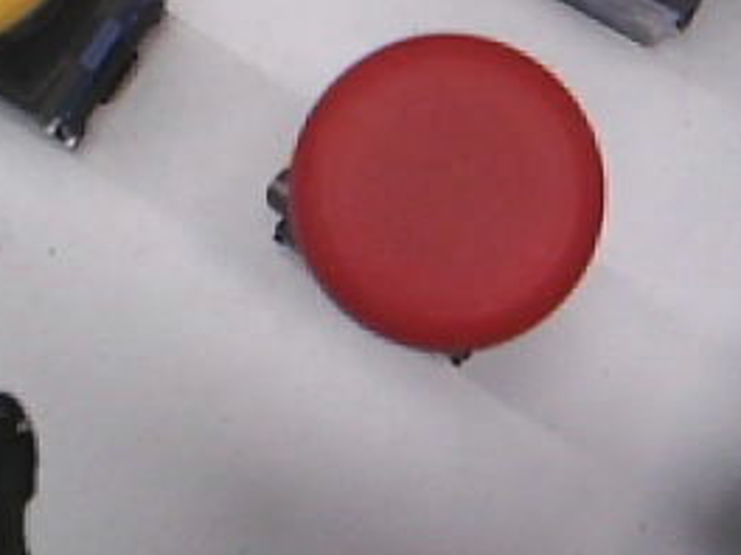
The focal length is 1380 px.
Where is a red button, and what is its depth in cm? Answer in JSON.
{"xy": [450, 161], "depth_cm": 16.7}
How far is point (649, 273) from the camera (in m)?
0.246
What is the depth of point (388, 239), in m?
0.165
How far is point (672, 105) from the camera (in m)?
0.251
